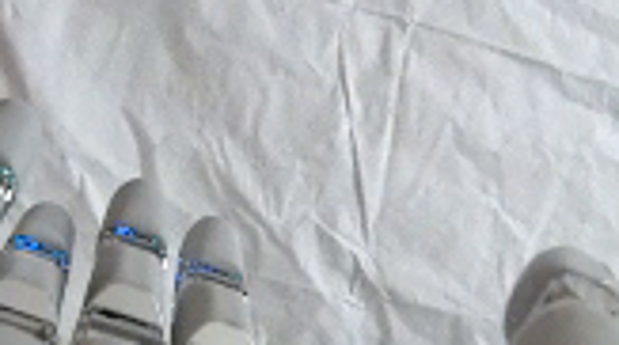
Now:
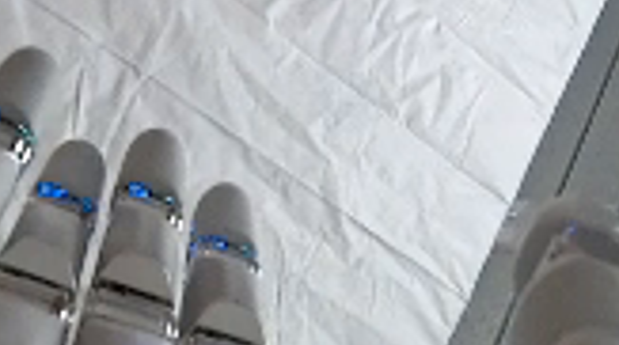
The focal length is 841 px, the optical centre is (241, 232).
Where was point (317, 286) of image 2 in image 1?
out of view
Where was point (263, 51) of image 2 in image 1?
out of view
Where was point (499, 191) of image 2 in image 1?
out of view
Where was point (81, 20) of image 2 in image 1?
out of view
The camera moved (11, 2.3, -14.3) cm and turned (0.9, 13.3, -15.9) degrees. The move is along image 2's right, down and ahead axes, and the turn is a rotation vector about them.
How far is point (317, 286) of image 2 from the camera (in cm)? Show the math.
Match in image 1: out of view, so can't triangulate
Depth by eye ≈ 92.0 cm
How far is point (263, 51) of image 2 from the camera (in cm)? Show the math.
Match in image 1: out of view, so can't triangulate
Depth by eye ≈ 88.1 cm
